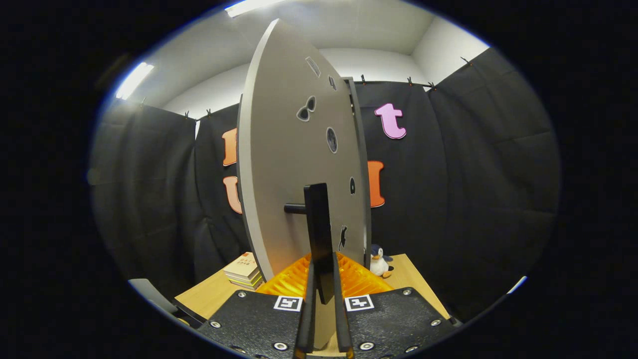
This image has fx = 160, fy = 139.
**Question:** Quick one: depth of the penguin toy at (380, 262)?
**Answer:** ~24 inches.

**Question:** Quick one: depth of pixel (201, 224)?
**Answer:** ~35 inches.

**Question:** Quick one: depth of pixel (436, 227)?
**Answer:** ~31 inches.

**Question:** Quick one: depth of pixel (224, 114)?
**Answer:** ~38 inches.

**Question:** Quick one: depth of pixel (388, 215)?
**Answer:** ~34 inches.

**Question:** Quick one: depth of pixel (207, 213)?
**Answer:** ~37 inches.

